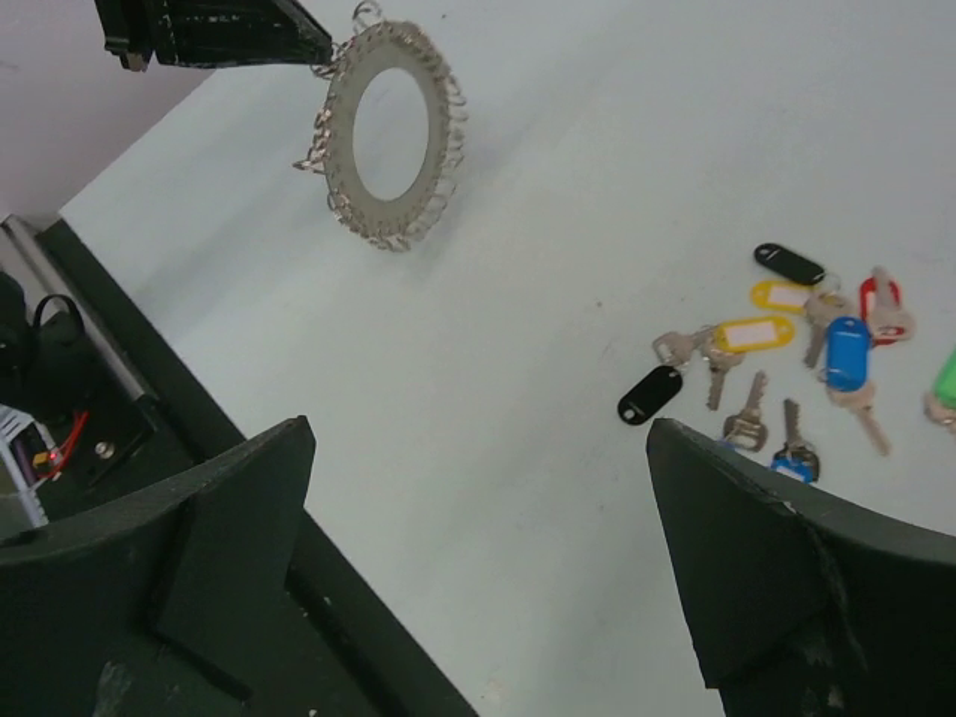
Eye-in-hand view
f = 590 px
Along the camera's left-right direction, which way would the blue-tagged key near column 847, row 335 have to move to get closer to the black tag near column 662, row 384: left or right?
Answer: Left.
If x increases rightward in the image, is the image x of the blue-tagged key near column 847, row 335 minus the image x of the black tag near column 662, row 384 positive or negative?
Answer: Positive.
